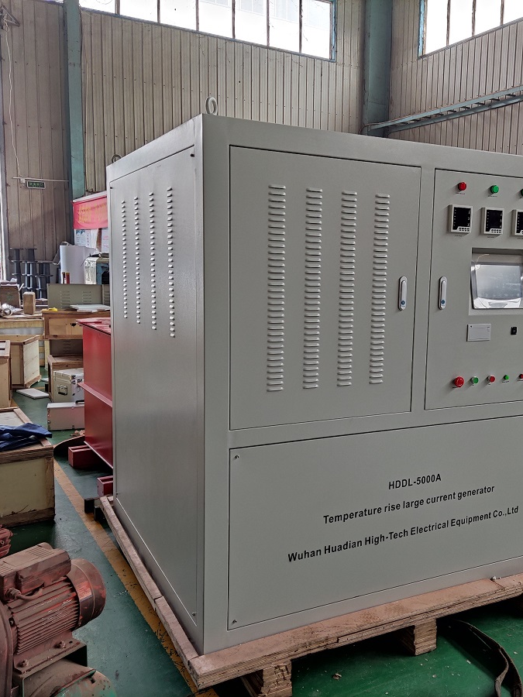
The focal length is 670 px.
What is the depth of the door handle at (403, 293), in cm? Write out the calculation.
Endpoints: (403, 276), (401, 311)
Actual size ≈ 12.1 cm
Size in the image = √((403 − 401)² + (311 − 276)²) = 35 px
Depth = focal length × actual size ÷ size in the image = 670 × 12.1 ÷ 35 = 231.6 cm
